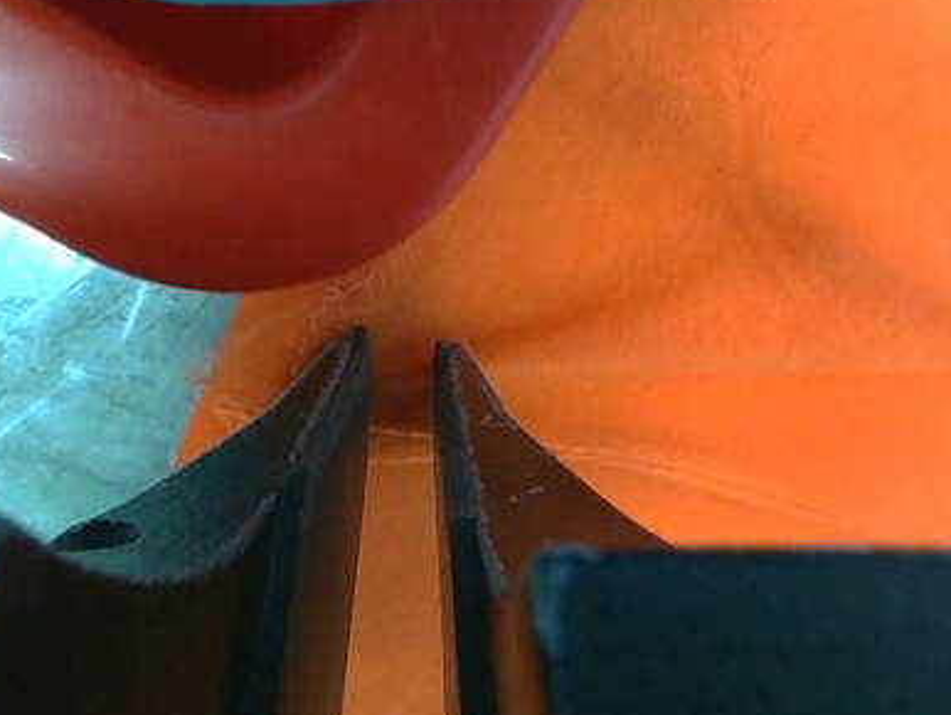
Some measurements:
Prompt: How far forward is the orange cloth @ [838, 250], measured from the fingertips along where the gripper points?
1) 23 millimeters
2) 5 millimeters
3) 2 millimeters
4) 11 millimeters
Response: 1

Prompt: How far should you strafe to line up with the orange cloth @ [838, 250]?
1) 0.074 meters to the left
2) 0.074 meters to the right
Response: 2

